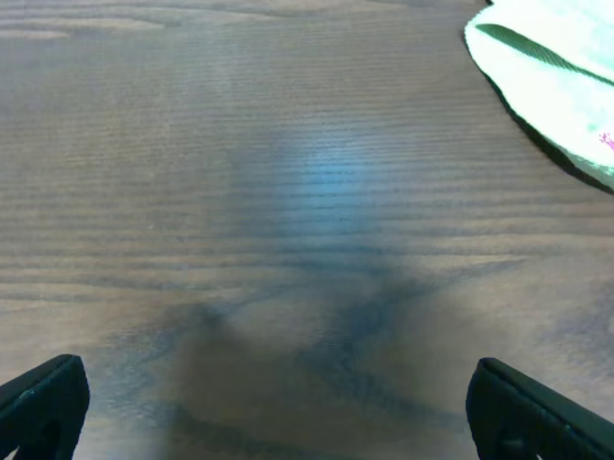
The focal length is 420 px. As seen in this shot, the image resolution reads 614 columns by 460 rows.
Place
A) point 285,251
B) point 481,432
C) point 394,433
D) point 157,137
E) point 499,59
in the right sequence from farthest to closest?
point 499,59
point 157,137
point 285,251
point 394,433
point 481,432

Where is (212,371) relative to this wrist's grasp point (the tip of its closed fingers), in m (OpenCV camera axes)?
(-0.030, 0.025, 0.074)

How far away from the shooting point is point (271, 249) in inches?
7.67

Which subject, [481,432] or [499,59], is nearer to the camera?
[481,432]

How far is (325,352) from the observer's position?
0.574 feet

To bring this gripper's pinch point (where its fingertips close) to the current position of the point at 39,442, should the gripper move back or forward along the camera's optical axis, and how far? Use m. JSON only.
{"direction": "back", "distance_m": 0.018}

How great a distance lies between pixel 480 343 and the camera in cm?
18.0

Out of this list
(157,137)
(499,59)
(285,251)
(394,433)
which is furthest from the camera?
(499,59)

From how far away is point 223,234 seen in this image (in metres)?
0.197

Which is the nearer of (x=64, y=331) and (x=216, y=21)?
(x=64, y=331)

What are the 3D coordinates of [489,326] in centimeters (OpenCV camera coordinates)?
(7.7, 4.1, 18.3)

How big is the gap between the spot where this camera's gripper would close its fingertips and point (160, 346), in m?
0.096

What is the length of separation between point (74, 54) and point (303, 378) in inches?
9.37

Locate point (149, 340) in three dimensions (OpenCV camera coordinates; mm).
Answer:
(-68, 48, 173)

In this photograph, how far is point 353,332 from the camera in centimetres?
17.9

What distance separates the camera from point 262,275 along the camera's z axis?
189mm

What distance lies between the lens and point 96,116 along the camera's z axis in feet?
0.744

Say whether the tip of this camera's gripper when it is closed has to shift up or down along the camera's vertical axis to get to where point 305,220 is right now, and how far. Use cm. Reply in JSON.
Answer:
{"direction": "up", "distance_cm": 3.8}

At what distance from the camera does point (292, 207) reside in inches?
8.10

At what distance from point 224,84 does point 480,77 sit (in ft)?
0.491

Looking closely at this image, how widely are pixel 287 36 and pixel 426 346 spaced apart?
0.657ft

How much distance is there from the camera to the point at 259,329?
178 mm

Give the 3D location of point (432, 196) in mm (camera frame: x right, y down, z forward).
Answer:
(62, -17, 212)

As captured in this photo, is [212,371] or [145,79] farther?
[145,79]

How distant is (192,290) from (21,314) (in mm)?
78

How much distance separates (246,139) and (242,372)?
12.0 cm

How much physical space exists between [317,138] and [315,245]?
6.4 cm
